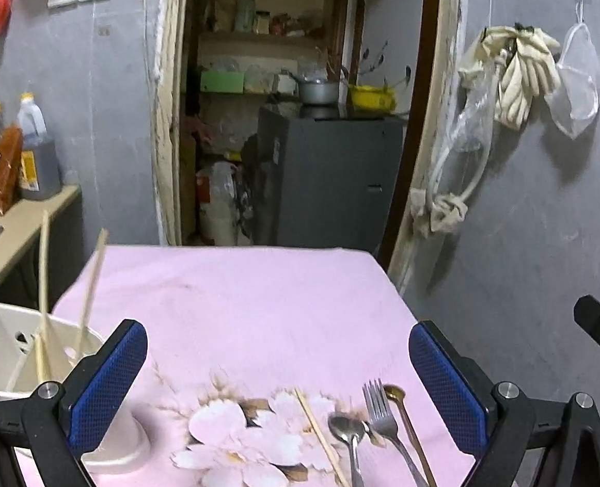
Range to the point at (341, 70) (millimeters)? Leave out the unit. 1727
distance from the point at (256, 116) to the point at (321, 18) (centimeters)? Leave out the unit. 78.2
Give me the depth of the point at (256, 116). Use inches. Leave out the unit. 72.5
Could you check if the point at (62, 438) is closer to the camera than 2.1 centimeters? No.
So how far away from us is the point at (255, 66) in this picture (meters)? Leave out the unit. 1.748
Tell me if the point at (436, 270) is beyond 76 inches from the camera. No.
